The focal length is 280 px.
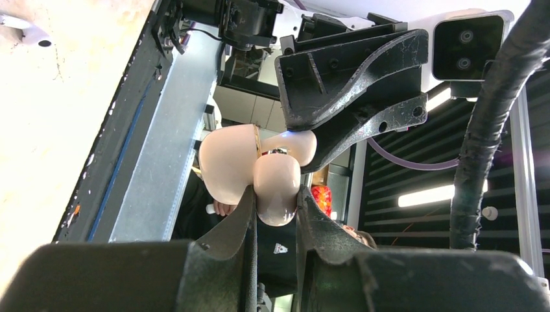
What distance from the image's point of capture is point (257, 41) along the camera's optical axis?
43.6cm

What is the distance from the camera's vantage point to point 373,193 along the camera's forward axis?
4195mm

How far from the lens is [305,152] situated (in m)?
0.14

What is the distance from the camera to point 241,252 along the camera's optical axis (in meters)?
0.08

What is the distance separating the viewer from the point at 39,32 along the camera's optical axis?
0.613 ft

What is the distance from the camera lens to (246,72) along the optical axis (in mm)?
5729

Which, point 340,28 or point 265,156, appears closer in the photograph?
point 265,156

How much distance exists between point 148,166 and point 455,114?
3389 mm

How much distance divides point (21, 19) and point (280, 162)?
20.2 cm

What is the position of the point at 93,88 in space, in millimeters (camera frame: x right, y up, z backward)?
(-188, 68, -280)

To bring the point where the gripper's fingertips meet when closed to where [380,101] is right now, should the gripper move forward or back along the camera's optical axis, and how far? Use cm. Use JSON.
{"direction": "forward", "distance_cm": 4.7}

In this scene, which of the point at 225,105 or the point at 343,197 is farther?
the point at 225,105

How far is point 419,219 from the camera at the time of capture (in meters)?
3.29

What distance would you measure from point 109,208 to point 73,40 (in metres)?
0.22

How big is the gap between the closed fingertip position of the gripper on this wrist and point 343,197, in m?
4.35

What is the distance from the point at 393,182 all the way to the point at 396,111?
396.8 centimetres

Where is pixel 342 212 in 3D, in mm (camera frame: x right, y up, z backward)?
(956, -856, -4285)

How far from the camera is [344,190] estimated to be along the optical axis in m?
4.35

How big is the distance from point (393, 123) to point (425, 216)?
352.4cm

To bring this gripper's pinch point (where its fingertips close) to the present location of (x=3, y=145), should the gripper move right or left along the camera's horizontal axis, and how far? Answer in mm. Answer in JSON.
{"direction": "left", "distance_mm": 191}

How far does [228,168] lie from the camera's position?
0.448 feet

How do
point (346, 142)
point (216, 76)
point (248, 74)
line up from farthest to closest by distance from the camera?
point (248, 74), point (216, 76), point (346, 142)

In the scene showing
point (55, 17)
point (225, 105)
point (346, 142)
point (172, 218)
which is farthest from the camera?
point (225, 105)

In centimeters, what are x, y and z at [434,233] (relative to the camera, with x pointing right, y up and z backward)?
(170.6, -85.4, -306.7)

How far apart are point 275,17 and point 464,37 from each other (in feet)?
0.97

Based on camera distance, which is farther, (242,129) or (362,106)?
(362,106)

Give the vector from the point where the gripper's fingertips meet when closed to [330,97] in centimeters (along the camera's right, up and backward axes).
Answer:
(2.7, 5.0, -0.1)
